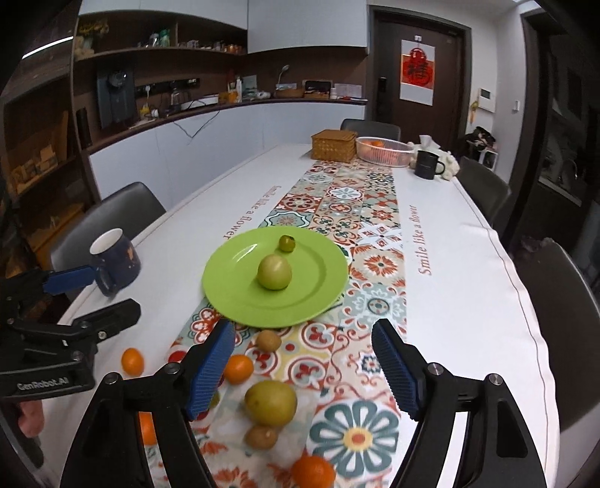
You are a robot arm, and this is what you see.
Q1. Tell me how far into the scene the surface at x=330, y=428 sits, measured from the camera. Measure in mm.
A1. 185 millimetres

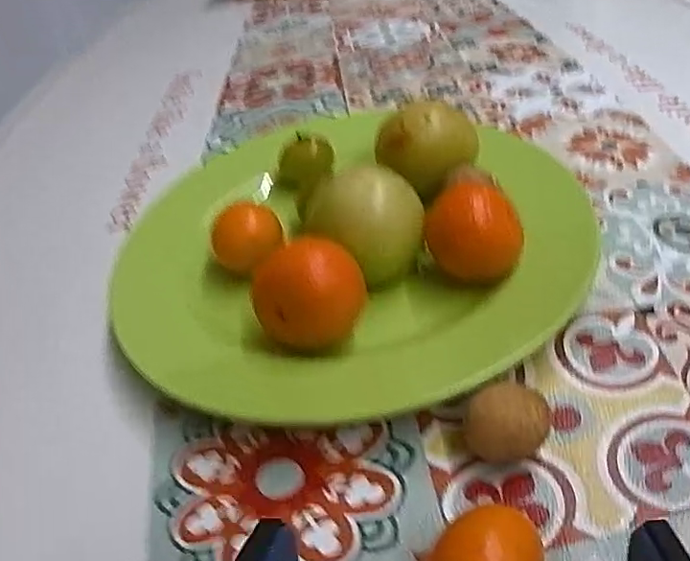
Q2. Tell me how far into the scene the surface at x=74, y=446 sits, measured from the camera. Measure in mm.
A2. 215 millimetres

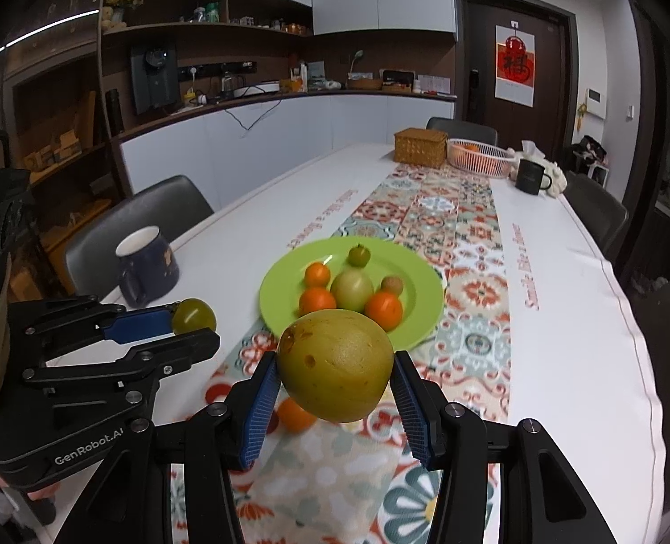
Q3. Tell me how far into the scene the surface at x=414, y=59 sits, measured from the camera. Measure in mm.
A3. 1544 millimetres

